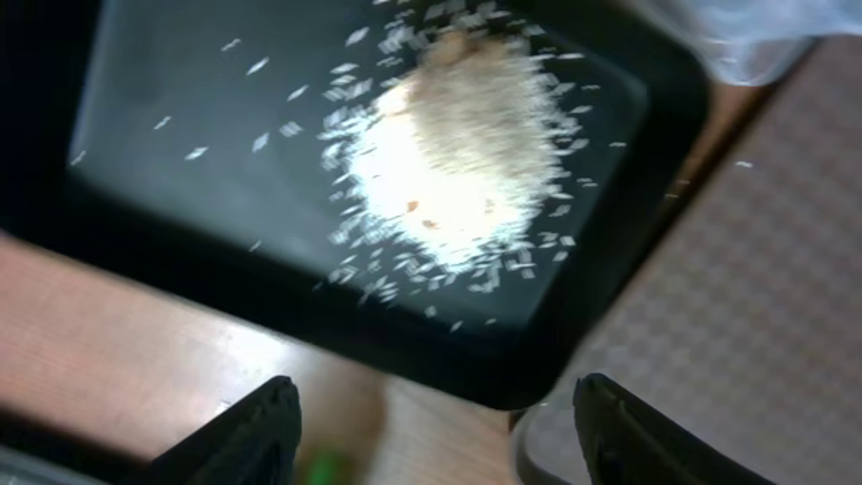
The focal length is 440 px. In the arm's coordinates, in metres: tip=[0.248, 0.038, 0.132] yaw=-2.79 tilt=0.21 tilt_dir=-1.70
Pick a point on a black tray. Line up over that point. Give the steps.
Black tray: at (163, 220)
Going straight down, the gripper lands at: (406, 235)
Error right in the image ≈ -0.122 m
Error up in the image ≈ 0.008 m
Image right, in the arm's axes = (cos(yaw), sin(yaw)) = (cos(-2.79), sin(-2.79)) = (-0.939, -0.344)
Image up, in the arm's axes = (-sin(yaw), cos(yaw)) = (0.344, -0.939)
Move = error right × image right + error up × image up = -0.122 × (-0.939, -0.344) + 0.008 × (0.344, -0.939) = (0.117, 0.034) m
Goal = tip + move = (0.248, 0.038) + (0.117, 0.034) = (0.365, 0.072) m
Length of the move = √(0.117² + 0.034²) = 0.122 m
Lined up before the move (within 0.02 m)? 0.122 ≥ 0.02, so no
